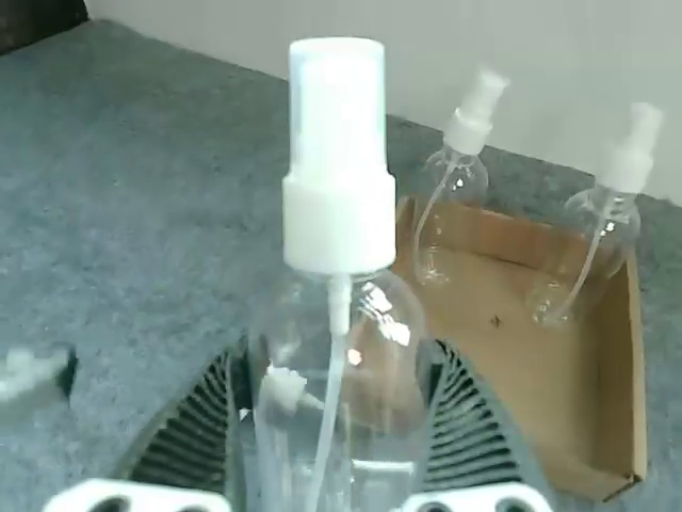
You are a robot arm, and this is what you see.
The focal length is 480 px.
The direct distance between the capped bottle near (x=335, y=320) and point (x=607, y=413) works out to 22.4 cm.
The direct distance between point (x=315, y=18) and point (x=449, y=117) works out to 15.8 cm.
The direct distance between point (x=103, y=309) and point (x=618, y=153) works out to 32.1 cm.
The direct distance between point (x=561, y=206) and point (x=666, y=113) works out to 9.7 cm.
